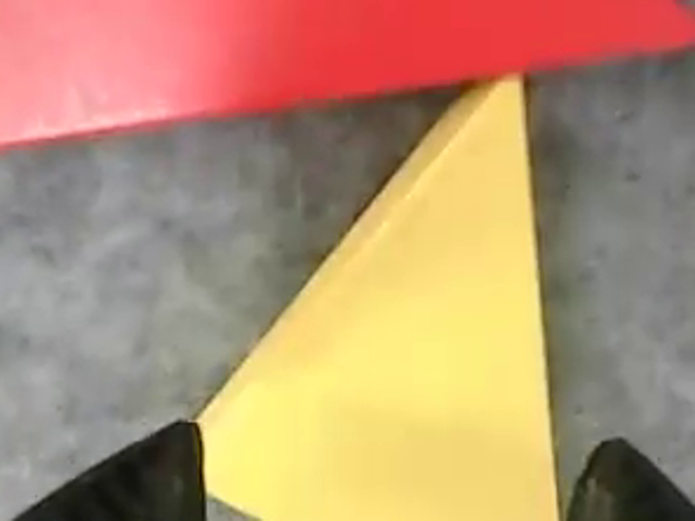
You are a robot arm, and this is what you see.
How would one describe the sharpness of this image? The image is rather soft and blurry, with little fine detail.
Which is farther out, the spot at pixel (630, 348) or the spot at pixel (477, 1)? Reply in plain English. Of the spot at pixel (630, 348) and the spot at pixel (477, 1), the more distant from the viewpoint is the spot at pixel (630, 348).
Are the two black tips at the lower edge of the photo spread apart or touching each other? Spread apart
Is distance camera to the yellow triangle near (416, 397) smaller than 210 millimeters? yes
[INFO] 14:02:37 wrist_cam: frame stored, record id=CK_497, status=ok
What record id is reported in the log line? The record id reported in the log line is CK_497.
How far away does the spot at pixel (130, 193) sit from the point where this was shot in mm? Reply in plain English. The estimated depth of the spot at pixel (130, 193) from the camera is 129 millimeters.
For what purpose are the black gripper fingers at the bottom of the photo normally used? They are normally used for grasping and holding objects.
